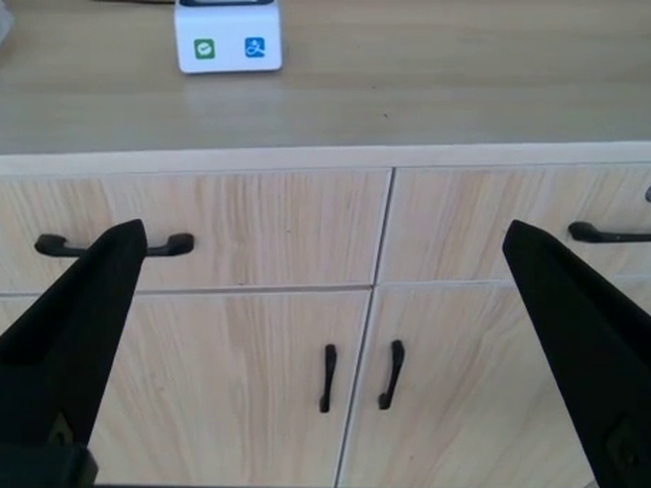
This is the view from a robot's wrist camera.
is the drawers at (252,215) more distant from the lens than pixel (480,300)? No
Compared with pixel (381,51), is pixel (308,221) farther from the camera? No
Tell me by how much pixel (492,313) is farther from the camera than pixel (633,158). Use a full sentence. In this image, pixel (492,313) is behind pixel (633,158) by roughly 0.112 metres.
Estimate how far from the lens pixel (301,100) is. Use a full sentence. Looking through the camera, pixel (301,100) is about 0.393 metres away.
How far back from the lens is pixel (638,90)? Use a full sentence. The photo places pixel (638,90) at a depth of 0.435 metres.
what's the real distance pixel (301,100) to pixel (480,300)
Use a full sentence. The vector from pixel (301,100) to pixel (480,300) has a length of 0.257 metres.
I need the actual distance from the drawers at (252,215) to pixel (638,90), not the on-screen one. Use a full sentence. Measured in 3D, the distance from the drawers at (252,215) to pixel (638,90) is 0.361 metres.
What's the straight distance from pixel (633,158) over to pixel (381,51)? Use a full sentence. The segment joining pixel (633,158) and pixel (381,51) has a length of 0.248 metres.
